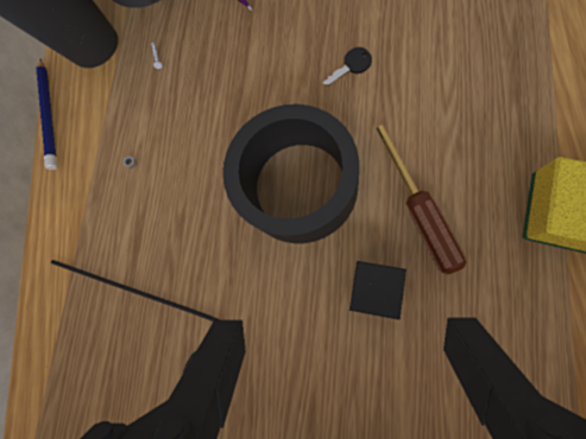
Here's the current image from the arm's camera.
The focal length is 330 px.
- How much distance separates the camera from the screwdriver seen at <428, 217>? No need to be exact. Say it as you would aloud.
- Two hundred forty millimetres
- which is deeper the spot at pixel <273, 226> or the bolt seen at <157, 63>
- The bolt seen at <157, 63>
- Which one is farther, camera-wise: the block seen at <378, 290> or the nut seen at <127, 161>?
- The nut
